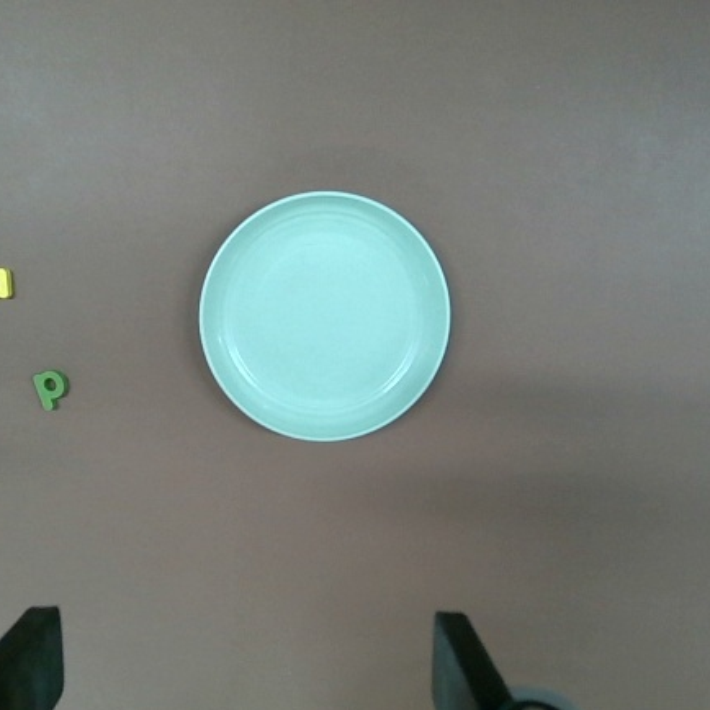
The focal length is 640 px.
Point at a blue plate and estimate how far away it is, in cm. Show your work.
Position in the image: (326, 306)
Opposite edges: (200, 316), (449, 316)
Size in pixels = 449 - 200 = 249 px
Real size ≈ 19.8 cm
Distance = focal length × real size / size in pixels = 640 × 19.8 / 249 = 50.9 cm
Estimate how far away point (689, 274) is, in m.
0.516
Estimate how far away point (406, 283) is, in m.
0.510
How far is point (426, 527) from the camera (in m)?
0.574
